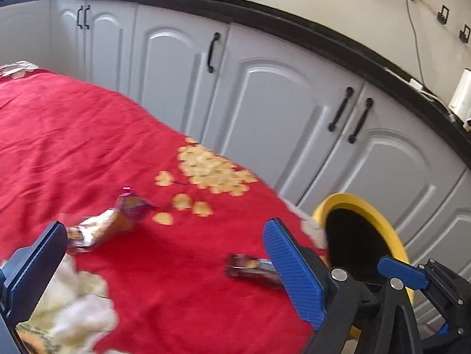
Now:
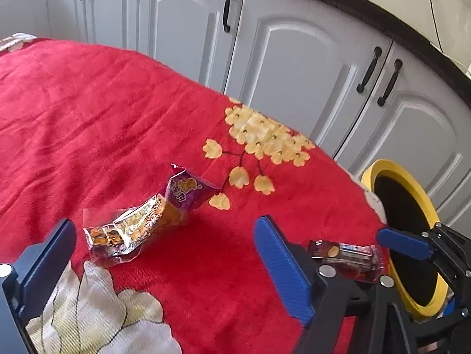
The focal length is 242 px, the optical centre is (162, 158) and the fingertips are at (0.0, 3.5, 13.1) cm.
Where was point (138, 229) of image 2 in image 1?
[97, 230]
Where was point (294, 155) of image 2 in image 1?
[233, 187]
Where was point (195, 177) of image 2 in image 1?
[145, 198]
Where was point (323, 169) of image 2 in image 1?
[259, 200]
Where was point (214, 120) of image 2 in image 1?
[169, 156]
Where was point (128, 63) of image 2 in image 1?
[110, 103]
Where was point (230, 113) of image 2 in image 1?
[184, 150]
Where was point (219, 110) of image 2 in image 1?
[175, 148]
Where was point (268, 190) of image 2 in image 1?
[205, 213]
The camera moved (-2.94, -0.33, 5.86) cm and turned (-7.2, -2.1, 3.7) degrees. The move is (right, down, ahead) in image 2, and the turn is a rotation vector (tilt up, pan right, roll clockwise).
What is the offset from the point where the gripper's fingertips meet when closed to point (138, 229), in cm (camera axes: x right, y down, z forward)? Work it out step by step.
In image 1: (97, 230)
Lens distortion: too large to triangulate
Depth by eye ≈ 13.5 cm
Right of the camera ≈ -1.4 cm
Down from the camera ≈ 4.1 cm
Offset = (right, down, depth) - fingertips = (-1.4, 4.1, 13.5) - (0.0, 3.5, 13.1) = (-1.4, 0.6, 0.4) cm
Would the fingertips close on that exact spot? yes
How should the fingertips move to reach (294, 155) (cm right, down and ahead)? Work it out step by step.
In image 1: (233, 187)
Lens distortion: too large to triangulate
Depth by eye ≈ 18.8 cm
Right of the camera ≈ 11.5 cm
Down from the camera ≈ -0.2 cm
Offset = (right, down, depth) - fingertips = (11.5, -0.2, 18.8) - (0.0, 3.5, 13.1) = (11.5, -3.7, 5.7) cm
Would the fingertips close on that exact spot? no
